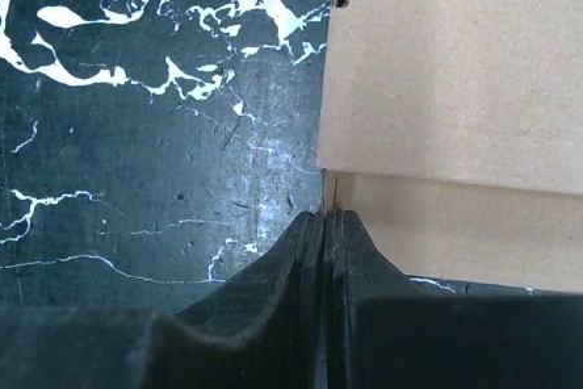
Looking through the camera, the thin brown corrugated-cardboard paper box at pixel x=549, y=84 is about 14.9 cm away.
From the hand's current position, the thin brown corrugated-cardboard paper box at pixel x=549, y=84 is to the right.
